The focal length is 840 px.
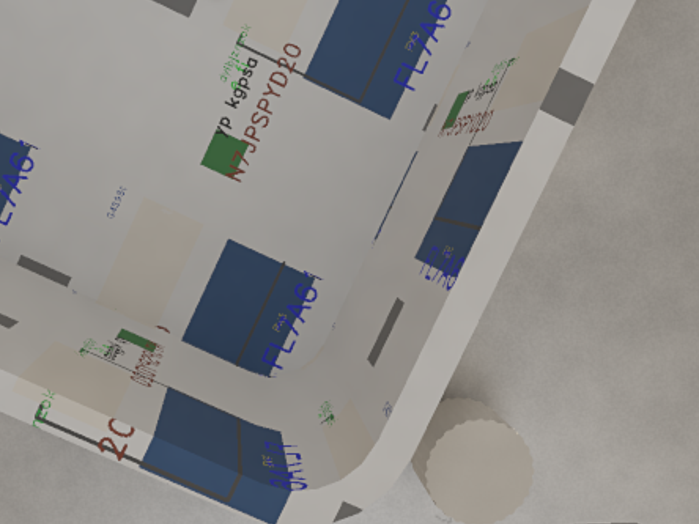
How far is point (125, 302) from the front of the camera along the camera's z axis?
22.0 cm

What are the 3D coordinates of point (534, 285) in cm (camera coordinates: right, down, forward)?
(5.1, 0.6, 23.9)

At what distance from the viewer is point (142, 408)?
0.15 m

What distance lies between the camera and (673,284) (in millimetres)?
244

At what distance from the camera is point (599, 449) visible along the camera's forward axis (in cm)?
24.7

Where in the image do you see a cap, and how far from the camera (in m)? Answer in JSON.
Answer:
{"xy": [473, 463], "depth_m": 0.220}

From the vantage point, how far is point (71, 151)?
214mm

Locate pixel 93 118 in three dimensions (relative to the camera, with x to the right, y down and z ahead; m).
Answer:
(-0.067, -0.038, 0.214)

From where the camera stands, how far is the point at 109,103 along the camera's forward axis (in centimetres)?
21.4

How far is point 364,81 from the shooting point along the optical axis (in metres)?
0.22

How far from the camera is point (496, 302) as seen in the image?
23.8cm
